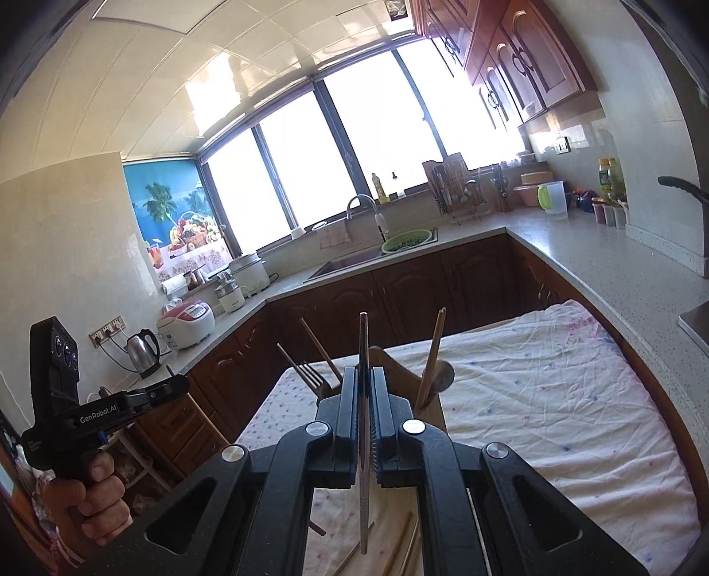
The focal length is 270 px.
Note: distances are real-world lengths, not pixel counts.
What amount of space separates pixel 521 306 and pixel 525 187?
0.709 meters

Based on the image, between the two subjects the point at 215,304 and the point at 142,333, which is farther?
the point at 215,304

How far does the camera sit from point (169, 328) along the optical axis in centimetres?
116.4

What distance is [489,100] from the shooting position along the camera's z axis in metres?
1.142

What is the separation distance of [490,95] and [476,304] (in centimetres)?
122.3

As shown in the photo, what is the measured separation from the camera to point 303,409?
55.2 cm

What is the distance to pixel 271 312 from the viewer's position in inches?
65.47

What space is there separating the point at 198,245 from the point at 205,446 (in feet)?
5.456

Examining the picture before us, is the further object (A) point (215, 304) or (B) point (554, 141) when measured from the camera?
(A) point (215, 304)

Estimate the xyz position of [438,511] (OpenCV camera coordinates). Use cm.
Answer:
(1.7, 4.5, 4.5)

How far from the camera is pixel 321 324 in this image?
160.4 centimetres

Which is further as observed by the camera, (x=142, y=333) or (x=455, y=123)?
(x=455, y=123)

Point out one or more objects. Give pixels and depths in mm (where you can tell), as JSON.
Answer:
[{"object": "rice cooker", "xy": [186, 324], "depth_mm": 1159}, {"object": "wooden spoon", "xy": [443, 375], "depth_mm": 272}, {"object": "thin metal chopstick", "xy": [364, 426]}, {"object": "kettle", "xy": [142, 352], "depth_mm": 1072}]

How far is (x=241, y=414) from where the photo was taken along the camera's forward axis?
1.232m

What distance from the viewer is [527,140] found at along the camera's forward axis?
140.5cm

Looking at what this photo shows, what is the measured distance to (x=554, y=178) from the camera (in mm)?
1295

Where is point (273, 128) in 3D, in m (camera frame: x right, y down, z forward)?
(-0.737, -1.484, 1.878)

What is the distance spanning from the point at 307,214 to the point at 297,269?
0.465 m
